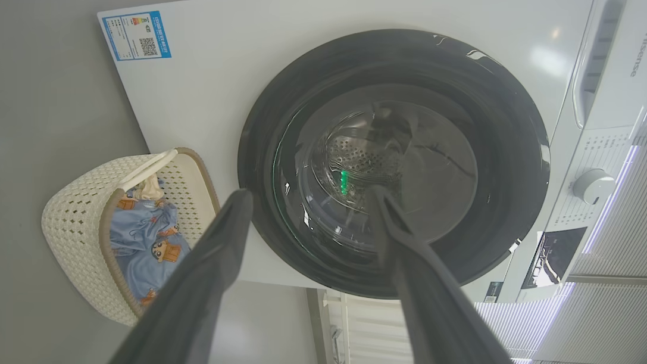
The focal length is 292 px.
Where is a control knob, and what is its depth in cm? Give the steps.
Pixel: (591, 184)
Opposite edges: (580, 199), (606, 173)
Size in the image = sqrt((606 - 580)**2 + (199 - 173)**2) = 37 px
Physical size ~ 5.3 cm
Distance from the camera = focal length * physical size / size in the image = 292 * 5.3 / 37 = 41.8 cm
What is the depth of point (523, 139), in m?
0.400
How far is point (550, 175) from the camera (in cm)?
41.6
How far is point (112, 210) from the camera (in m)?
0.350
